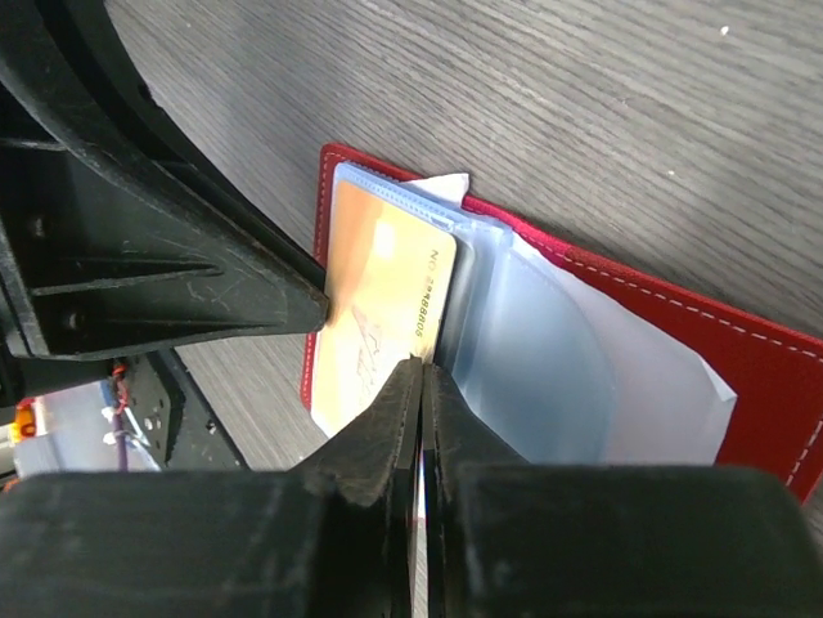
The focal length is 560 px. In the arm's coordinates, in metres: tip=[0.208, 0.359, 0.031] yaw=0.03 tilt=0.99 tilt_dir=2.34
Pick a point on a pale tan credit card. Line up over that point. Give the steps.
Pale tan credit card: at (392, 254)
Going straight down, the gripper lands at: (461, 361)
Error right in the picture: about -0.016 m
Error up in the picture: about 0.030 m
Picture right, in the arm's axes = (cos(yaw), sin(yaw)) = (cos(0.03), sin(0.03)) = (1.000, 0.030)
Picture up, in the arm's axes = (-sin(yaw), cos(yaw)) = (-0.030, 1.000)
Move = error right * picture right + error up * picture up = -0.016 * (1.000, 0.030) + 0.030 * (-0.030, 1.000) = (-0.017, 0.030) m
Goal = tip + move = (0.208, 0.359) + (-0.017, 0.030) = (0.191, 0.389) m
Distance to move = sqrt((-0.017)^2 + 0.030^2) = 0.034 m
Lined up to begin with (within 0.02 m)? 0.034 >= 0.02, so no
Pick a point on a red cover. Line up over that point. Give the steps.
Red cover: at (797, 379)
Going straight down, the gripper lands at: (461, 361)
Error right in the picture: about 0.084 m
Error up in the picture: about 0.017 m (as if seen from straight overhead; perspective puts the point's pixel below the landing spot)
Picture right, in the arm's axes = (cos(yaw), sin(yaw)) = (cos(0.03), sin(0.03)) = (1.000, 0.030)
Picture up, in the arm's axes = (-sin(yaw), cos(yaw)) = (-0.030, 1.000)
Move = error right * picture right + error up * picture up = 0.084 * (1.000, 0.030) + 0.017 * (-0.030, 1.000) = (0.083, 0.020) m
Goal = tip + move = (0.208, 0.359) + (0.083, 0.020) = (0.291, 0.379) m
Distance to move = sqrt(0.083^2 + 0.020^2) = 0.085 m
Lined up to begin with (within 0.02 m)? 0.085 >= 0.02, so no
